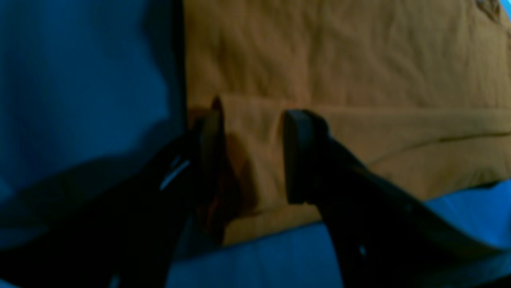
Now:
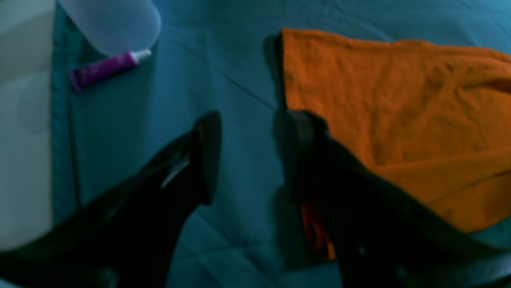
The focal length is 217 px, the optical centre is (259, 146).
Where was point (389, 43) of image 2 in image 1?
out of view
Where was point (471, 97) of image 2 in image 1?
[424, 45]
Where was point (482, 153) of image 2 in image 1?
[428, 110]
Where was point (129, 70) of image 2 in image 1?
out of view
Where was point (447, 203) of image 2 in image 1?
[389, 165]
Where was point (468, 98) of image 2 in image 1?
[420, 45]
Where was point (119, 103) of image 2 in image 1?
out of view
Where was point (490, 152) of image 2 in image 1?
[435, 110]
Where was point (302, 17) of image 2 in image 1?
out of view
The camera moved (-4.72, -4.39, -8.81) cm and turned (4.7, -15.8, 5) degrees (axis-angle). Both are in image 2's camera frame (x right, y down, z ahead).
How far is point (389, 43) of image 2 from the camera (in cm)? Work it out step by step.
In image 1: out of view, so can't triangulate
Estimated depth ≈ 27.4 cm
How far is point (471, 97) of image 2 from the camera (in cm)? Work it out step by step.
In image 1: (424, 45)
Lens distortion: small
With the camera's turn undone = (424, 45) rotated by (-4.7, 15.8, -5) degrees = (522, 19)
Parallax in y = 19 − 97 = -78 px
Pixels from centre = 19 − 146 = -127 px
Depth = (focal length × move down − pixels from centre × move ahead) / parallax = (217 × (-4.39) − (-127) × (-8.81)) / (-78) = (-952.63 − 1118.87) / (-78) = -2071.5 / (-78) = 26.6 cm
